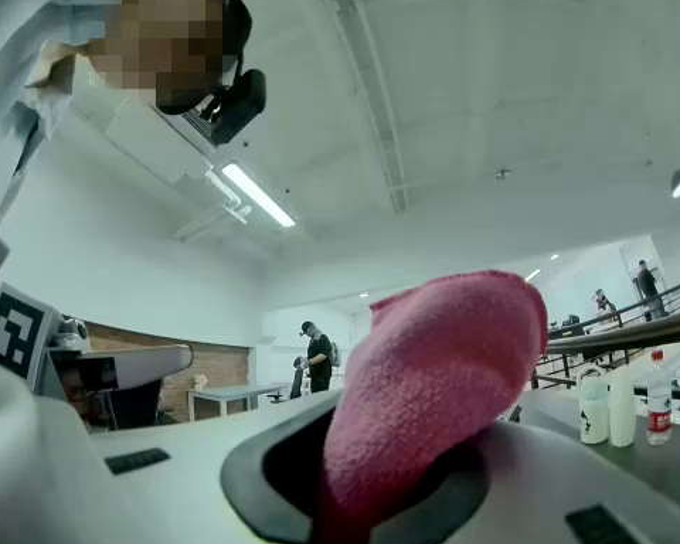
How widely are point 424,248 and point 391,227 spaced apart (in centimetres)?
64.2

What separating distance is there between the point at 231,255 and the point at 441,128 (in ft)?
12.038

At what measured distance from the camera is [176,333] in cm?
246.6

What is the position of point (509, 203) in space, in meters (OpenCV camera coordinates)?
(2.609, -1.119, 2.685)

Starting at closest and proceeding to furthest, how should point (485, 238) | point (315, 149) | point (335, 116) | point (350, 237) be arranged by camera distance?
point (335, 116) → point (315, 149) → point (485, 238) → point (350, 237)

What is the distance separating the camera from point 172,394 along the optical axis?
2.222 meters

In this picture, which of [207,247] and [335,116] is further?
[207,247]

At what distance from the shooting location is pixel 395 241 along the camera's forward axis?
331.4cm

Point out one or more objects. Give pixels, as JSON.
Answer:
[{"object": "cloth", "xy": [437, 381]}]

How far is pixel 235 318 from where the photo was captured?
11.051 feet

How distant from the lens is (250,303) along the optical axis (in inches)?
145.29

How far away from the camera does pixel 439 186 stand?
3.063 m

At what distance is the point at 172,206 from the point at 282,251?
6.577 ft

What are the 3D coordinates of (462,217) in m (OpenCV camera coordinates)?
(1.893, -0.877, 2.979)

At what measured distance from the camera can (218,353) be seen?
3031 mm

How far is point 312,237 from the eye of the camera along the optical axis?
3677mm

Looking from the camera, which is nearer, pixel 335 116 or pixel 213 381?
pixel 335 116

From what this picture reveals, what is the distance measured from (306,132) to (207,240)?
2240mm
